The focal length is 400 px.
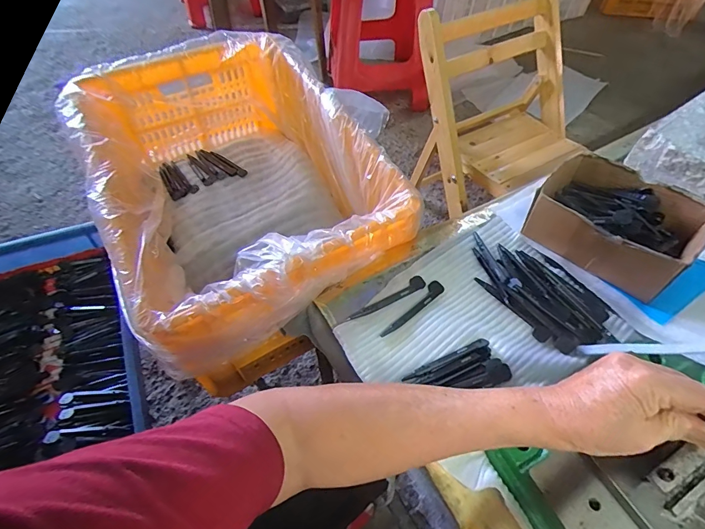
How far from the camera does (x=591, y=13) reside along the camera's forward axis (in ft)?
6.11

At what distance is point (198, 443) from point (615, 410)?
0.875 ft

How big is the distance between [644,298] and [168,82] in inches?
28.28

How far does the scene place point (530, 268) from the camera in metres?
0.46

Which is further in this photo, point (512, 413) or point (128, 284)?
point (128, 284)

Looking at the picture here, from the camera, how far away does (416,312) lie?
43.7 centimetres

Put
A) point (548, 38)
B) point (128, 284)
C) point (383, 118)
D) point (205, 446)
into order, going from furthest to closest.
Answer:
point (548, 38)
point (383, 118)
point (128, 284)
point (205, 446)

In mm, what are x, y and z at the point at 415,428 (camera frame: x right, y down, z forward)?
(45, 117, 285)

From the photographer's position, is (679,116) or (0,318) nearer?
(679,116)

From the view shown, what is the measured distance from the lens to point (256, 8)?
4.850 ft

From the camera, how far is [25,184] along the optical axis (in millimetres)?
1092

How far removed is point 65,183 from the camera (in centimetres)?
108.5

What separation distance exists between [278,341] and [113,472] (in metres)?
0.36

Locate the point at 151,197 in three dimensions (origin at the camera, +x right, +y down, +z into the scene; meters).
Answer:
(-0.283, -0.094, 0.561)

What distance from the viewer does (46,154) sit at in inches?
45.30

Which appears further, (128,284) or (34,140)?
(34,140)

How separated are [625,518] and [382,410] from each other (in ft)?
0.67

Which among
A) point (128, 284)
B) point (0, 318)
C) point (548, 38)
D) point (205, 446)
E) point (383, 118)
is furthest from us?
point (548, 38)

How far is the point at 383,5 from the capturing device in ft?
4.53

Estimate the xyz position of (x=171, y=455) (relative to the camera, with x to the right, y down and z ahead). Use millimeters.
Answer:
(-100, 106, 220)

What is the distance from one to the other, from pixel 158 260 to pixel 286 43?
0.43 metres

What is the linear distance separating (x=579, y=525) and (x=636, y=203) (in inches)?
13.88

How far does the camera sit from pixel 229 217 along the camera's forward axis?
672 millimetres
